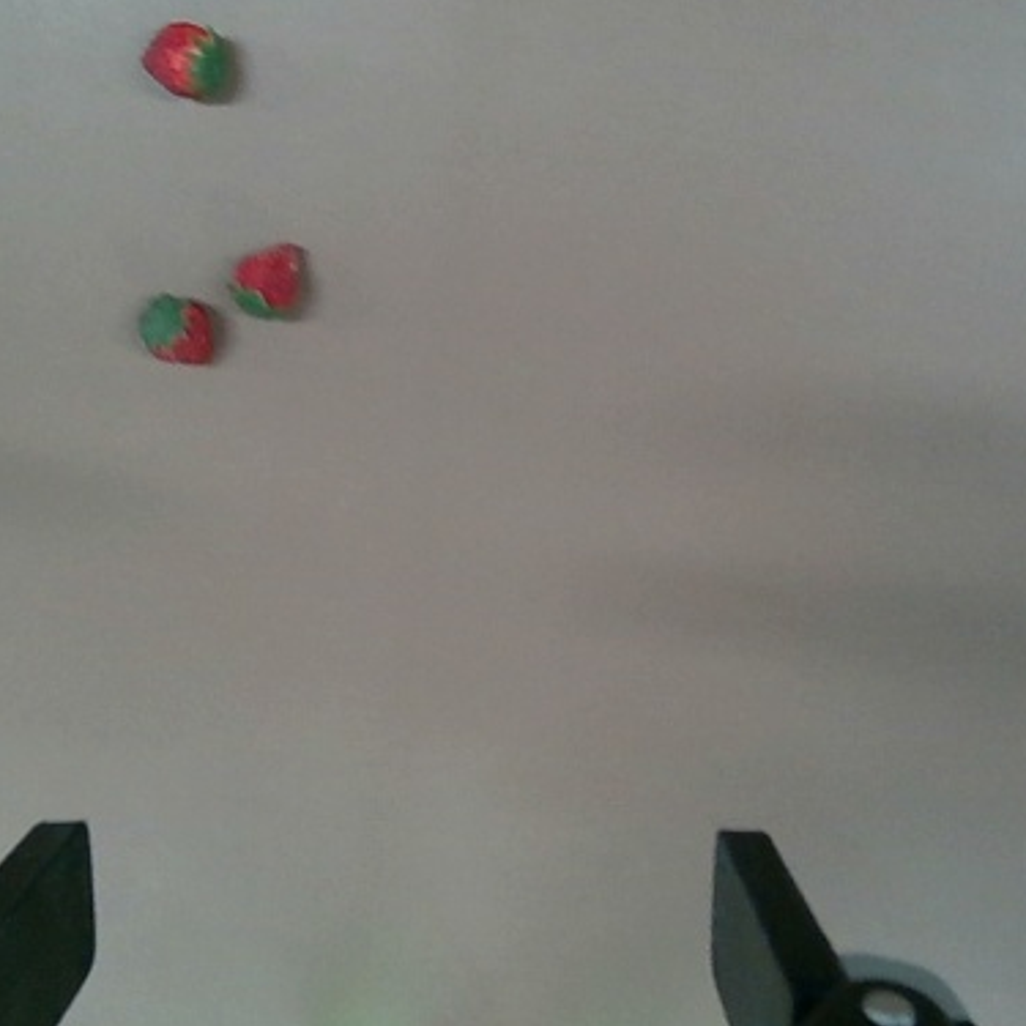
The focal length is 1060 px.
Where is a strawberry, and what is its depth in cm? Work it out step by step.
Position in the image: (187, 58)
Edge pixels: (170, 91), (209, 31)
Apparent span = √((209 − 170)² + (91 − 31)²) = 72 px
Real span ≈ 3.1 cm
Distance = focal length × real span / apparent span = 1060 × 3.1 / 72 = 45.6 cm
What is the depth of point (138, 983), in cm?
65.4
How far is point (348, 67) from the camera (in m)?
0.476
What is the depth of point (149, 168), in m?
0.496
